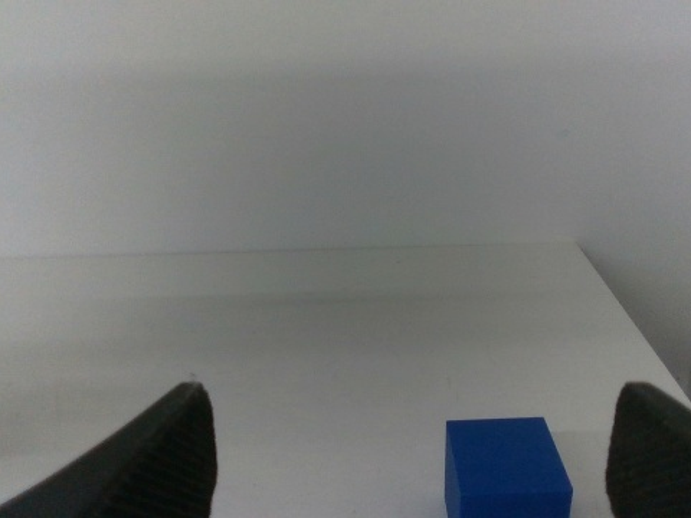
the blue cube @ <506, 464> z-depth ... 307 millimetres
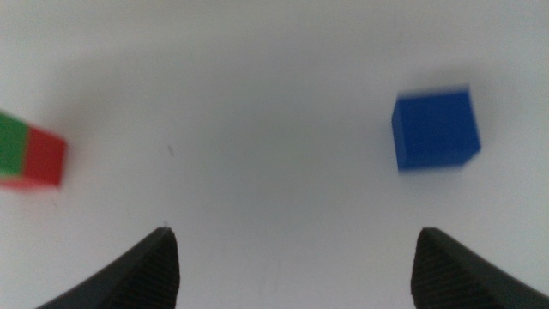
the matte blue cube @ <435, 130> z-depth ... 282 millimetres
